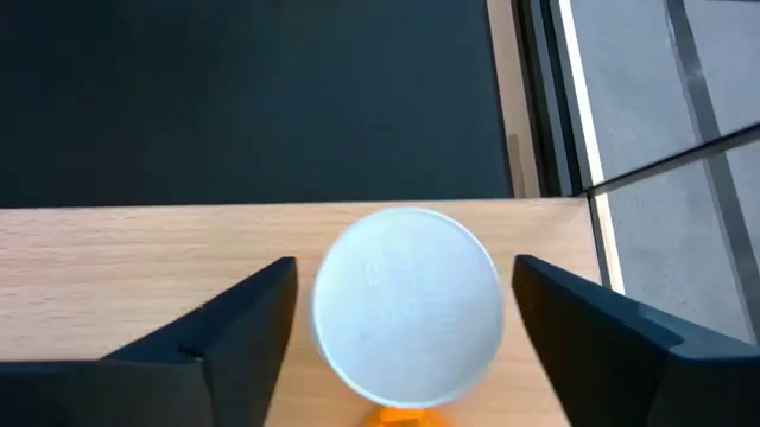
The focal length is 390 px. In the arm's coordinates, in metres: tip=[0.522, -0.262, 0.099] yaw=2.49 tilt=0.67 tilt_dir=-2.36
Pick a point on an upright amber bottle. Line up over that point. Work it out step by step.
Upright amber bottle: pixel (407, 311)
Where the gripper would land: (414, 277)
Error right in the picture ~ -0.005 m
Error up in the picture ~ -0.010 m
Picture right, in the arm's axes = (cos(yaw), sin(yaw)) = (cos(2.49), sin(2.49)) = (-0.795, 0.606)
Picture up, in the arm's axes = (-sin(yaw), cos(yaw)) = (-0.606, -0.795)
Move = error right * picture right + error up * picture up = -0.005 * (-0.795, 0.606) + (-0.010) * (-0.606, -0.795) = (0.010, 0.005) m
New position = tip + move = (0.522, -0.262) + (0.010, 0.005) = (0.532, -0.257) m
Distance to move = sqrt(0.010**2 + 0.005**2) = 0.011 m
Lined up before moving (within 0.02 m)? 0.011 < 0.02, so yes
